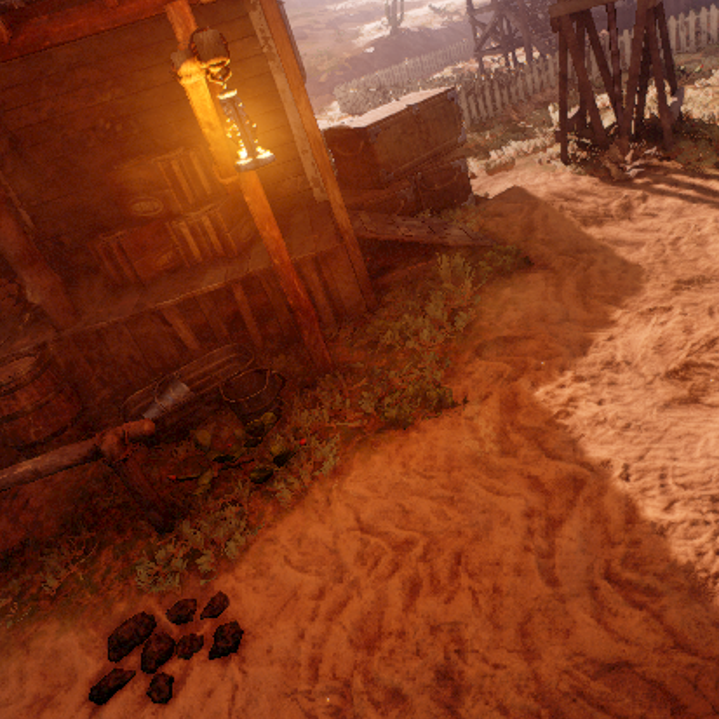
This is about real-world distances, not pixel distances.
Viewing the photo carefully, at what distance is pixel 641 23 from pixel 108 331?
796 cm

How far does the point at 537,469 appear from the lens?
12.4 ft

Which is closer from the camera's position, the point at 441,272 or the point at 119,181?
the point at 441,272

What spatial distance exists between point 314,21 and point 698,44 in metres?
30.7

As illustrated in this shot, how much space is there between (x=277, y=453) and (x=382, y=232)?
320 centimetres

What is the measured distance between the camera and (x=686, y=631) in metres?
2.67

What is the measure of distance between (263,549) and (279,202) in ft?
16.1

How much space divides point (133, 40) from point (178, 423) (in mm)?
4478

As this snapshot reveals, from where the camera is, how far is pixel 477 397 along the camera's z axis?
4660 mm

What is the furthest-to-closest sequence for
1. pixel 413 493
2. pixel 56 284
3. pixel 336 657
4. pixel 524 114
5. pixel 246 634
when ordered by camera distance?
pixel 524 114 → pixel 56 284 → pixel 413 493 → pixel 246 634 → pixel 336 657

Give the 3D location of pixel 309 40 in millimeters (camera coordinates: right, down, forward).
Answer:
(-3238, -21018, 35419)

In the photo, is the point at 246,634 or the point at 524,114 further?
the point at 524,114

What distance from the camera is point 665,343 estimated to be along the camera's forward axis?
443 cm

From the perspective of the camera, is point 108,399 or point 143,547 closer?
point 143,547

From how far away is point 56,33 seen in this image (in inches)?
181

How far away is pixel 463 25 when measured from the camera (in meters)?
32.5

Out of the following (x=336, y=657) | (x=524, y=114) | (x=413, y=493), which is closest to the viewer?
(x=336, y=657)

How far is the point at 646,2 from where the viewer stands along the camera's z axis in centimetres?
697

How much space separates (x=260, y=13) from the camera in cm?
638

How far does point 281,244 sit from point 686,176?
574 centimetres

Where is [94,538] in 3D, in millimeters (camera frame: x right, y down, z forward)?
(-2056, 1383, 4736)

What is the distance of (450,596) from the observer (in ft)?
10.7

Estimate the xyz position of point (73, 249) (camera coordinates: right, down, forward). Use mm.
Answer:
(-3671, -1464, 7514)
